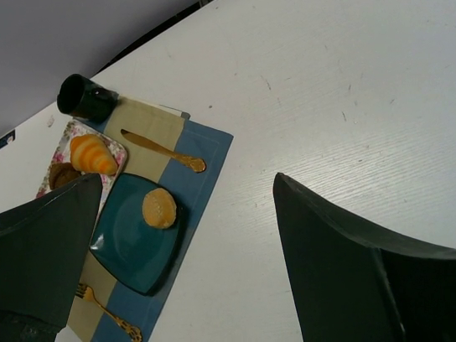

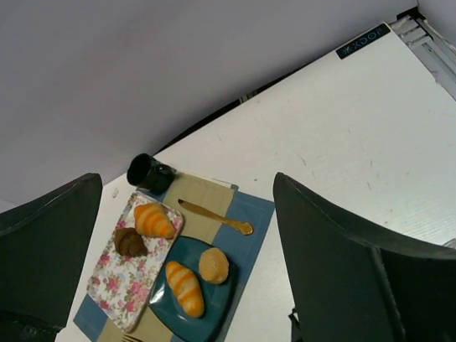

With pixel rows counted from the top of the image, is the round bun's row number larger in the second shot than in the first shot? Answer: yes
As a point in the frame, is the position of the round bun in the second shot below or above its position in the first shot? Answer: below
